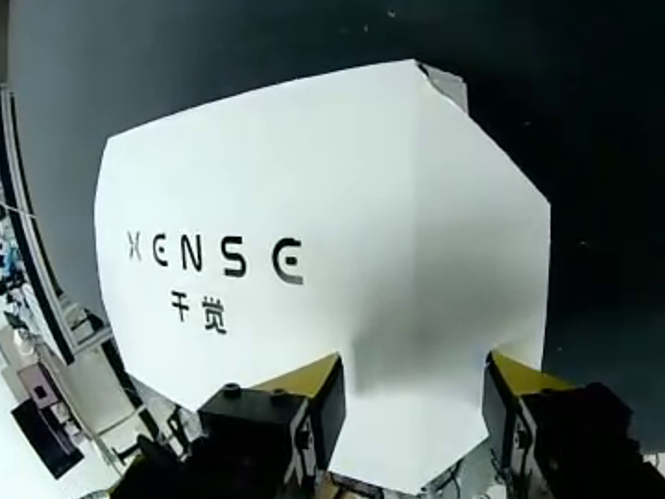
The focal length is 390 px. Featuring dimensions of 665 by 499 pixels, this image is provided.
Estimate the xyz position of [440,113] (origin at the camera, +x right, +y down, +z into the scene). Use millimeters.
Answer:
(29, -37, 99)

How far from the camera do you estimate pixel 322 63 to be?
152mm

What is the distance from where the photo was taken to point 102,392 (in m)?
2.903

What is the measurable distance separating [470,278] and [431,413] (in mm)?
49

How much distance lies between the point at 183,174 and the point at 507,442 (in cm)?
15.6

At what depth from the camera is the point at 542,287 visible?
0.109 m

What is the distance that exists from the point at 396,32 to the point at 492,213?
8.0 cm

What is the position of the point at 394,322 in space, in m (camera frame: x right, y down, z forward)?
(0.018, 0.022, 0.116)

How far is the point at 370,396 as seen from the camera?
12.7cm

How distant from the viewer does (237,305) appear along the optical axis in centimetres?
15.4

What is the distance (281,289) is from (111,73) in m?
0.249

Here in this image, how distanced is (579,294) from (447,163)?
0.258 ft

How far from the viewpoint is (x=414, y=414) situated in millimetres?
120

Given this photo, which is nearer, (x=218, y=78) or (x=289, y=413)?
(x=289, y=413)

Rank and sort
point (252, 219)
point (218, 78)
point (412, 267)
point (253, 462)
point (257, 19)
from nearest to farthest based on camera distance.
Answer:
point (253, 462), point (412, 267), point (252, 219), point (257, 19), point (218, 78)

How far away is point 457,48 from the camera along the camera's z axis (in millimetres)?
120

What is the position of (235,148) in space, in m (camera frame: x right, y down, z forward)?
(-0.037, -0.036, 0.139)

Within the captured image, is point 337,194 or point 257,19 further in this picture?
point 257,19

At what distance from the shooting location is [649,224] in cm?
10.2

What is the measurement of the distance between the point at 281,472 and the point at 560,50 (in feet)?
0.465

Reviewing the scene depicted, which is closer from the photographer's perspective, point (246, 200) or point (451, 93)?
point (451, 93)

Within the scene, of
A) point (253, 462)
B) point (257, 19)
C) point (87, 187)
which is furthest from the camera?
point (87, 187)

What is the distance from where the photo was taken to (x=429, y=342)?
0.114 m
